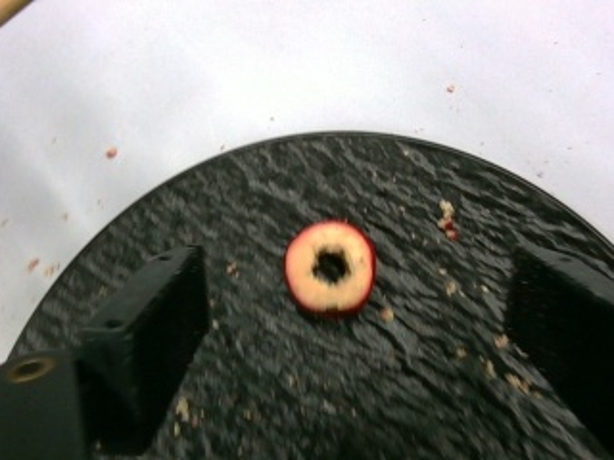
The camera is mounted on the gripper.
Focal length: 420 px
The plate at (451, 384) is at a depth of thirteen centimetres.
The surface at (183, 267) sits eight centimetres from the camera.
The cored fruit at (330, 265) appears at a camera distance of thirteen centimetres.
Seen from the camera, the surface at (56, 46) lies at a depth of twenty centimetres.
